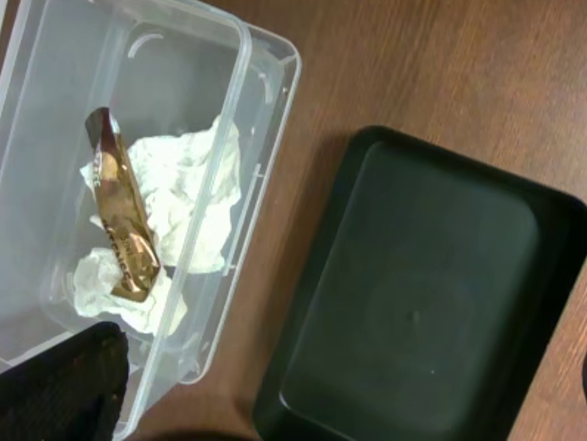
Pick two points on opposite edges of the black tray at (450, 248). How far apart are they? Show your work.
Real size ≈ 19.9 cm
Edge pixels: (302, 275), (538, 360)
Size in the image = √((538 − 302)² + (360 − 275)²) = 251 px
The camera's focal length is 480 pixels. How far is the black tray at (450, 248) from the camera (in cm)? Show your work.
Depth = focal length × real size ÷ size in the image = 480 × 19.9 ÷ 251 = 38.1 cm
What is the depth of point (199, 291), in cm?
40.8
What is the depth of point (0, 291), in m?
0.407
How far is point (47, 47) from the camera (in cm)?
37.2
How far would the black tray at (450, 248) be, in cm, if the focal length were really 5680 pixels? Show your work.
Depth = focal length × real size ÷ size in the image = 5680 × 19.9 ÷ 251 = 450.3 cm
